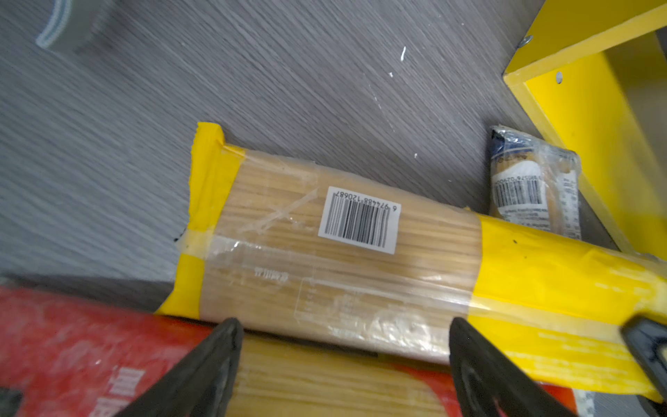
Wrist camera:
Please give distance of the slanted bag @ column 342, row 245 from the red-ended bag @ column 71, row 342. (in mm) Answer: 112
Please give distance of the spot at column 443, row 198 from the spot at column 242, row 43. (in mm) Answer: 167
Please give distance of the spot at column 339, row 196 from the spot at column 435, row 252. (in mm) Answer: 56
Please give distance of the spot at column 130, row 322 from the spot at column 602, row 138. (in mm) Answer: 397
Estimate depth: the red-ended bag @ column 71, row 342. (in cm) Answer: 9.0
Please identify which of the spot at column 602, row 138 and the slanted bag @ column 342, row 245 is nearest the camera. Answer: slanted bag @ column 342, row 245
